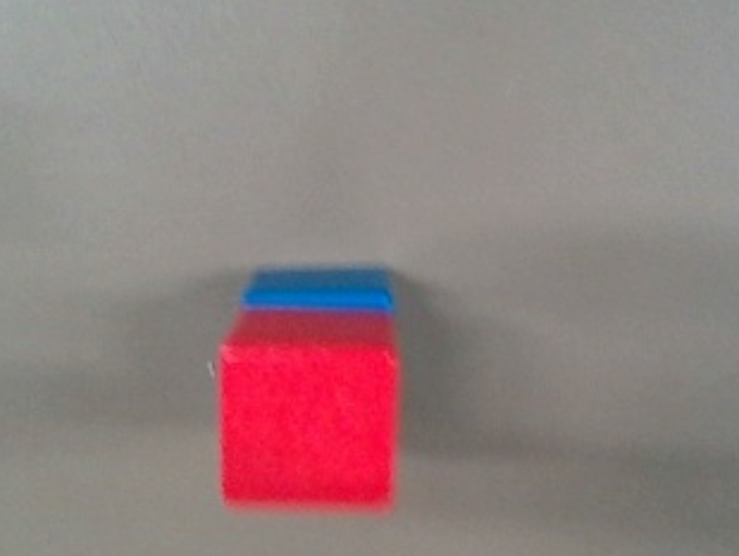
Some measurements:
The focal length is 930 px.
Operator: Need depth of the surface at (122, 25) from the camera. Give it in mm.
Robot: That's 332 mm.
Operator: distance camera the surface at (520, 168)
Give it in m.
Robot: It's 0.339 m away.
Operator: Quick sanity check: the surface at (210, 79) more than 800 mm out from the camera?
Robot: no
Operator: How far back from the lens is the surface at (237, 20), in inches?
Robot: The camera is 13.0 in from the surface at (237, 20).
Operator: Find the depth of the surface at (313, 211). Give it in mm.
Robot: Roughly 344 mm from the viewpoint.
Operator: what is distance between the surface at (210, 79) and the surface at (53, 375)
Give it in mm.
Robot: They're about 129 mm apart.
